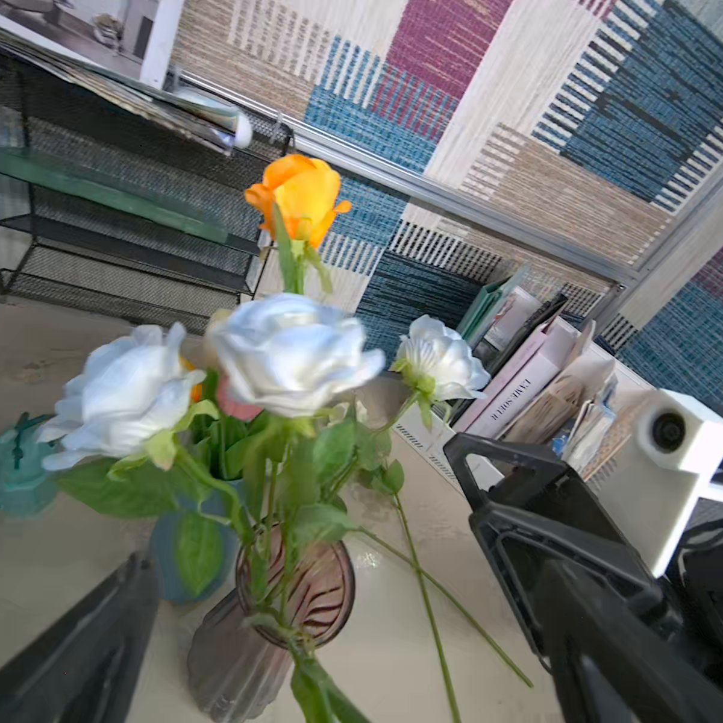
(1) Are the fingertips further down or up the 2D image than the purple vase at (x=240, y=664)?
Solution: up
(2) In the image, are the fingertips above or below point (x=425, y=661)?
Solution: above
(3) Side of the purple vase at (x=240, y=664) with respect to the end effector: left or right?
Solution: left
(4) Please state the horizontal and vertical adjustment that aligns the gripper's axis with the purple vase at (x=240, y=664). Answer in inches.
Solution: 3.7 in left, 11.4 in down
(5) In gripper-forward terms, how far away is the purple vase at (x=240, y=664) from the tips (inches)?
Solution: 5.2 in
